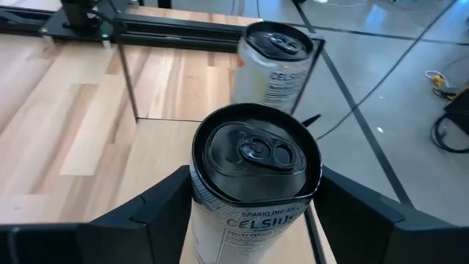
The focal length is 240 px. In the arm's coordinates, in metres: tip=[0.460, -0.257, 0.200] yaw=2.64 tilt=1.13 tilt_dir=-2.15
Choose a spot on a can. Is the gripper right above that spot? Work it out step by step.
Can: at (255, 176)
Going straight down, the gripper lands at: (256, 174)
Error right in the picture: about -0.004 m
Error up in the picture: about -0.008 m
Picture right, in the arm's axes = (cos(yaw), sin(yaw)) = (cos(2.64), sin(2.64)) = (-0.877, 0.481)
Picture up, in the arm's axes = (-sin(yaw), cos(yaw)) = (-0.481, -0.877)
Move = error right * picture right + error up * picture up = -0.004 * (-0.877, 0.481) + (-0.008) * (-0.481, -0.877) = (0.007, 0.005) m
New position = tip + move = (0.460, -0.257) + (0.007, 0.005) = (0.467, -0.252) m
Distance to move = sqrt(0.007^2 + 0.005^2) = 0.009 m
Lined up (within 0.02 m)? 0.009 < 0.02, so yes
